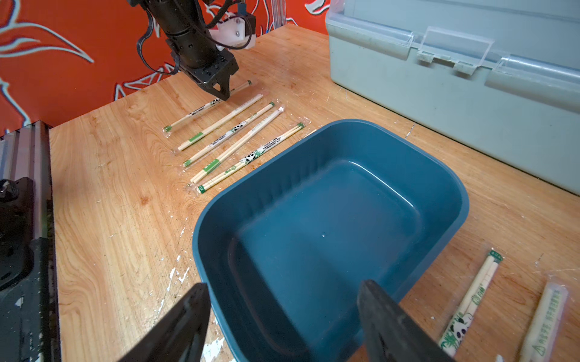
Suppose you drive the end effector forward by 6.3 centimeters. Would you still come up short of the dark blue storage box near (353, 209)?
Yes

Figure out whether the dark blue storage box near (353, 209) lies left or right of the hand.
Right

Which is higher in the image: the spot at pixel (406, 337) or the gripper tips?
The gripper tips

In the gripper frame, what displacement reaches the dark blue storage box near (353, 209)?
Right 8.6 centimeters; down 6.1 centimeters; forward 15.1 centimeters

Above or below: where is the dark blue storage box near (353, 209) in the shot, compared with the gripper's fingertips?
Above

